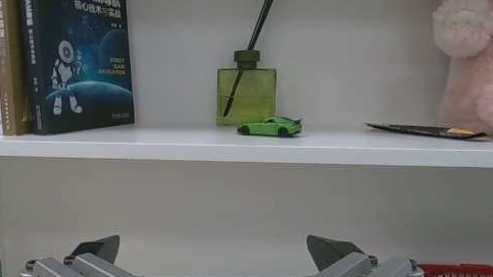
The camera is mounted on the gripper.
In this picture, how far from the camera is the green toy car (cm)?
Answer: 48.8 centimeters.
